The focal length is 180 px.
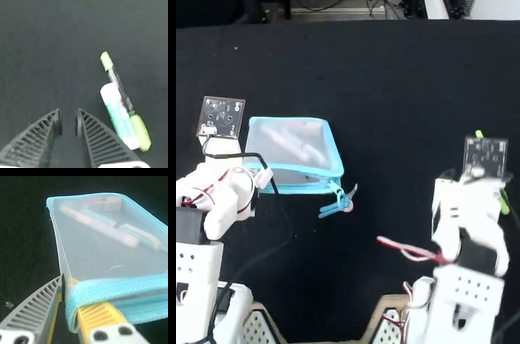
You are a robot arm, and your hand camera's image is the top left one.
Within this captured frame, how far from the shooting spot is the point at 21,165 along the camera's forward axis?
7.9 centimetres

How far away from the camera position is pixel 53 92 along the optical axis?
0.233m

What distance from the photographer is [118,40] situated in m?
0.284

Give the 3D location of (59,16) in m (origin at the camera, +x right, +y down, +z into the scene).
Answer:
(-0.039, -0.108, 0.289)

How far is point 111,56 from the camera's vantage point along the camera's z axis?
270 mm

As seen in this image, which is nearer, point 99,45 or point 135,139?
point 135,139

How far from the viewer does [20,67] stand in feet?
0.794

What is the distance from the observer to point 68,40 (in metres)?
0.271

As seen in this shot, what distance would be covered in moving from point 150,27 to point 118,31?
5.5cm

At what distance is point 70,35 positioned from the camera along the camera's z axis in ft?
0.904

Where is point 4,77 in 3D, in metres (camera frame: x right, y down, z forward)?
(-0.104, -0.008, 0.233)

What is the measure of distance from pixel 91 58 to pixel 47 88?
0.079 m

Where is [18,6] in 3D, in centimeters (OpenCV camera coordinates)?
(-10.4, -12.5, 28.8)

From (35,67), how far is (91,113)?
0.098 m

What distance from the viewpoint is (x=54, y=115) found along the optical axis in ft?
0.397

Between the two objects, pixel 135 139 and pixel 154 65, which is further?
pixel 154 65

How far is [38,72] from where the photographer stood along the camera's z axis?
0.796ft

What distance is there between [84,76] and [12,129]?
0.114 m

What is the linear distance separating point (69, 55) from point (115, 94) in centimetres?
8.7

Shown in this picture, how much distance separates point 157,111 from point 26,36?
0.212m

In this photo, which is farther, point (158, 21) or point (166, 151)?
point (158, 21)
